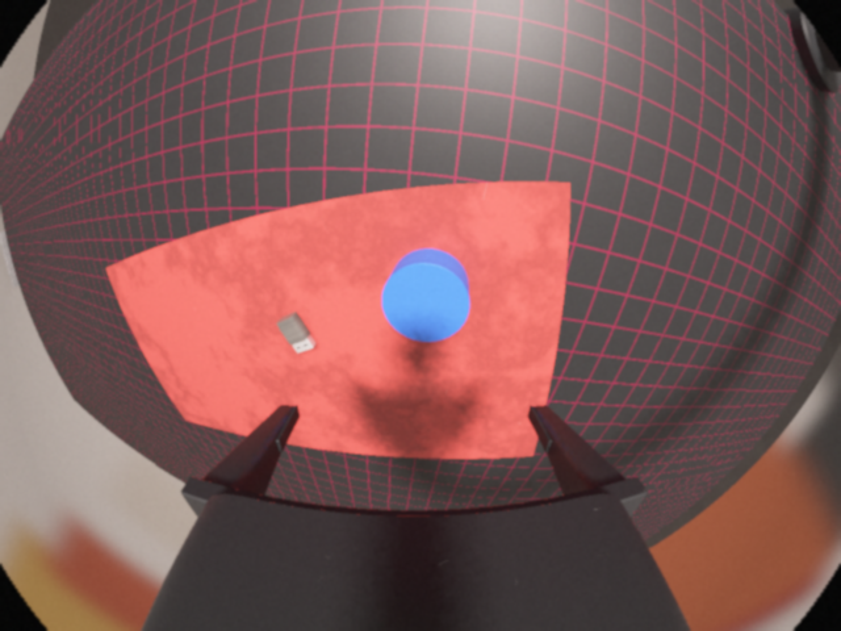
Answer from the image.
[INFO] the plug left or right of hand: left
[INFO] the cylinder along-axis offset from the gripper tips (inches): 3.3
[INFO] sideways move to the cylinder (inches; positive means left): -0.3
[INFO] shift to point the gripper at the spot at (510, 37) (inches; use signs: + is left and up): [-2.1, 6.6]
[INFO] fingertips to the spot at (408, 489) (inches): 11.8
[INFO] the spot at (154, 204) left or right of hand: left
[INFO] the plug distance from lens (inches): 8.3
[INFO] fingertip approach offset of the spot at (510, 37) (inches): 2.9
